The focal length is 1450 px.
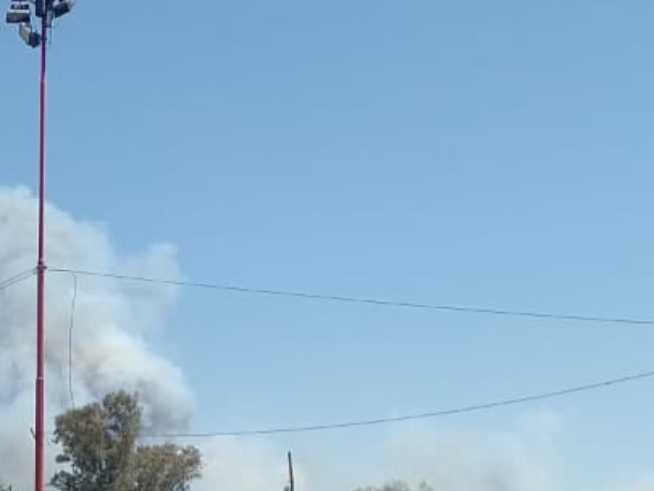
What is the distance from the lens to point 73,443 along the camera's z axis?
190 ft

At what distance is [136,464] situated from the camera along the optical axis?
58153 millimetres

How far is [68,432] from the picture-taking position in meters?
58.0

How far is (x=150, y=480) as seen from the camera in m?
57.8

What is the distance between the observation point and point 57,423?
5850cm
